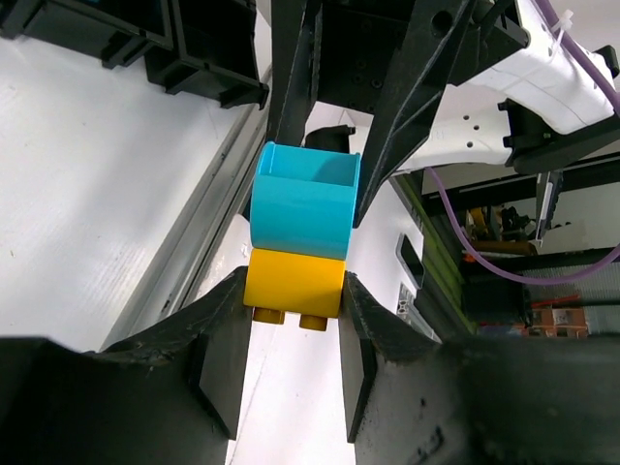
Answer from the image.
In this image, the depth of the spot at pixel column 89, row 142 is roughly 38 centimeters.
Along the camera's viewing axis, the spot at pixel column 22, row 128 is 34 centimeters out.
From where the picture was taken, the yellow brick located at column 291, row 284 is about 13 centimeters away.
